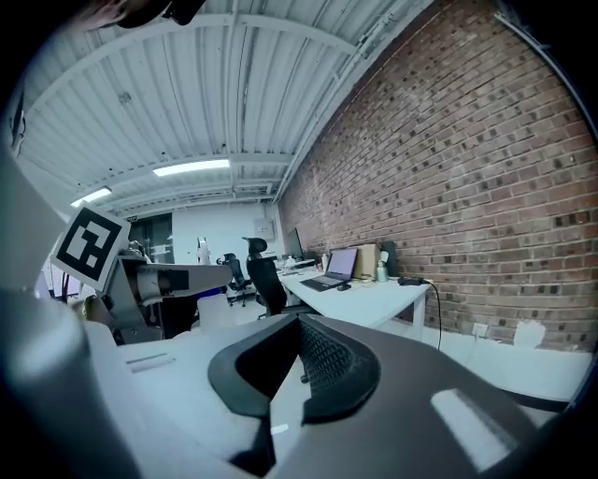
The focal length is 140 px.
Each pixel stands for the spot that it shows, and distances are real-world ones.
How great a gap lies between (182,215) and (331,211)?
3.67 meters

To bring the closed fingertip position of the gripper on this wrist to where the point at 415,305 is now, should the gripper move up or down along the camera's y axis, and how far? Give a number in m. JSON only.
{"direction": "down", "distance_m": 0.316}

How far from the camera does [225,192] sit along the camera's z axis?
3.15m

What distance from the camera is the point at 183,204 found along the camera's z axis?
276.6cm

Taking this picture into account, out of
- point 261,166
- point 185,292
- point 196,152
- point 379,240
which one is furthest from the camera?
point 261,166

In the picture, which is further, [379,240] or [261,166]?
[261,166]

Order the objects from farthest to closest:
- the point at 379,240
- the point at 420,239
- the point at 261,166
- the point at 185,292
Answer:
the point at 261,166
the point at 379,240
the point at 420,239
the point at 185,292

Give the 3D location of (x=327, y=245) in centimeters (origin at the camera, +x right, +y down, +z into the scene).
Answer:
(35.4, 7.1, 179.6)

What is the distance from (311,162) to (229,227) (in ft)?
8.51

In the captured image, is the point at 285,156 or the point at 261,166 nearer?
the point at 285,156

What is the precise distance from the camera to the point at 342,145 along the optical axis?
1.27 metres

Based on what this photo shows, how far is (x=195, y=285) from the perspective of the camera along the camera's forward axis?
119mm

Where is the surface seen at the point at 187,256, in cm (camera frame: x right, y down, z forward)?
(-277.2, 41.1, 292.9)

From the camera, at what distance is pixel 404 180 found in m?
0.79

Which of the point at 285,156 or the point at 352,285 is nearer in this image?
the point at 352,285

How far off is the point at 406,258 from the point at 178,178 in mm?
3687

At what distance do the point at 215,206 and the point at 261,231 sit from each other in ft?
4.57

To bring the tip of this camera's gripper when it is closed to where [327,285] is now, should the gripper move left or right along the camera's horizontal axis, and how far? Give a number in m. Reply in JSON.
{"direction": "right", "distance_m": 0.196}

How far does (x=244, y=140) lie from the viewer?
1867 millimetres

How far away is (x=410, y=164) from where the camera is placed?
72.4 cm

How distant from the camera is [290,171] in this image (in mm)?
2387

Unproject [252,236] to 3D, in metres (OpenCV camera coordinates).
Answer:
(-1.229, -0.101, 3.565)

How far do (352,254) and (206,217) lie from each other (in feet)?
11.82

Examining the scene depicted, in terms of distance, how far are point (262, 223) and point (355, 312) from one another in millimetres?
3478

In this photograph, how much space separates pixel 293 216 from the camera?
110.89 inches

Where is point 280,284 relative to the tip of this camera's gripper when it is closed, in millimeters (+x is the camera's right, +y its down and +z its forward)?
(-189, 403, 1288)

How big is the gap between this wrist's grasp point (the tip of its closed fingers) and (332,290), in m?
0.83
